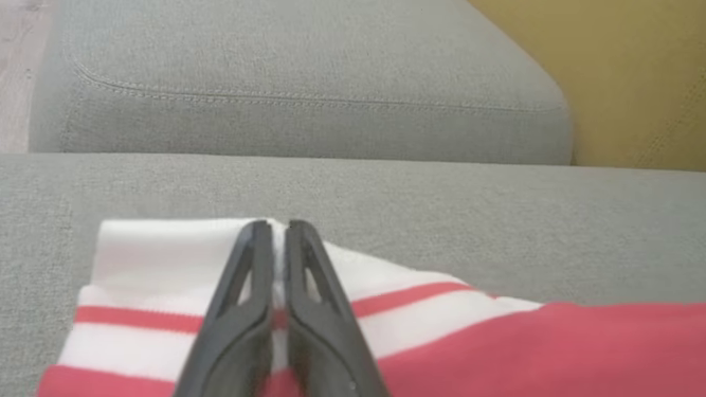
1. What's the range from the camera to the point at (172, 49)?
~0.437 metres
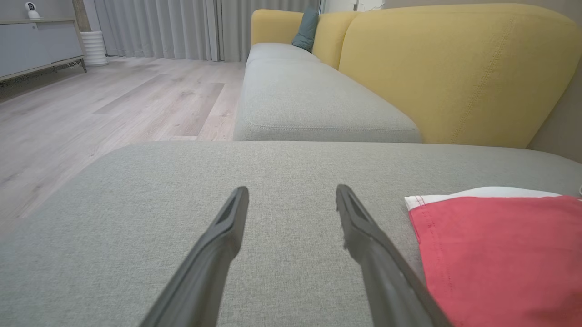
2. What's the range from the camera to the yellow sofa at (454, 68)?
~0.603 metres
